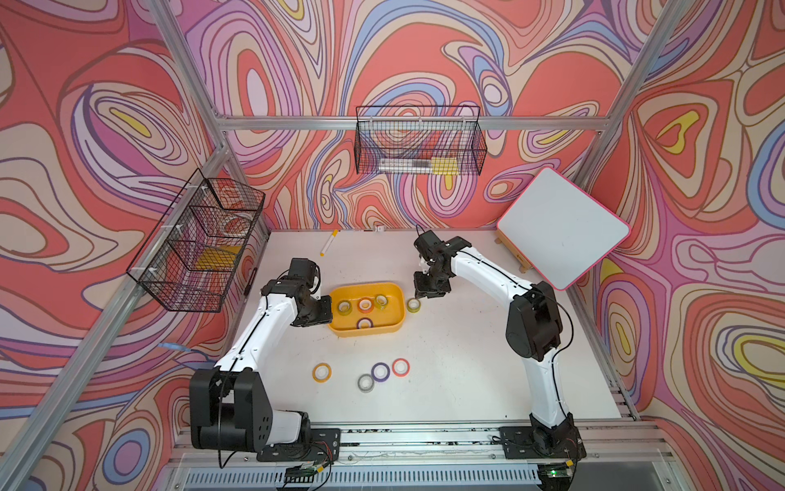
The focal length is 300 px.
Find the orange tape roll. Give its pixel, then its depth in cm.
(322, 372), 86.8 cm
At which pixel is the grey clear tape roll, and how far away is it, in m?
(365, 382), 0.845 m
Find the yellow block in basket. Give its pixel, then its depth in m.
(213, 258), 0.730 m
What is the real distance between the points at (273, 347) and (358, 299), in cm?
50.3
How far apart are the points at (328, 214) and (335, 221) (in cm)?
4.3
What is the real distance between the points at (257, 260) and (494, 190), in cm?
95.9
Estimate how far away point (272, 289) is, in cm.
59.7
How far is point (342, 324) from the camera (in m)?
0.967
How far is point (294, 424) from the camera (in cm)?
63.2
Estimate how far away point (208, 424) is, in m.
0.417
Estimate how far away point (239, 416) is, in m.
0.413
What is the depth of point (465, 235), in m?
1.190
